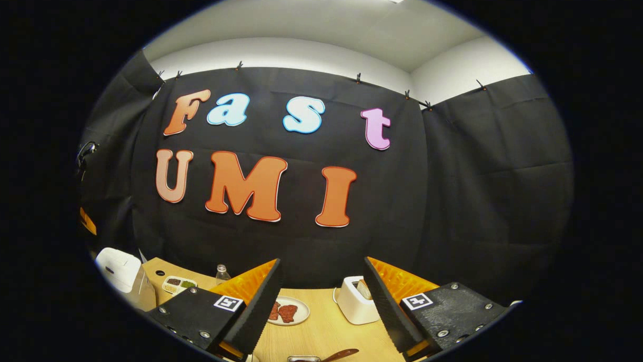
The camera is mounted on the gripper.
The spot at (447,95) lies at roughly 121.3 cm from the camera.
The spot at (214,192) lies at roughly 66.5 cm from the camera.
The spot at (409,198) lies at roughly 85.0 cm from the camera.
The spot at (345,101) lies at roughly 84.2 cm from the camera.
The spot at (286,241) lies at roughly 71.1 cm from the camera.
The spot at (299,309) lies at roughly 46.8 cm from the camera.
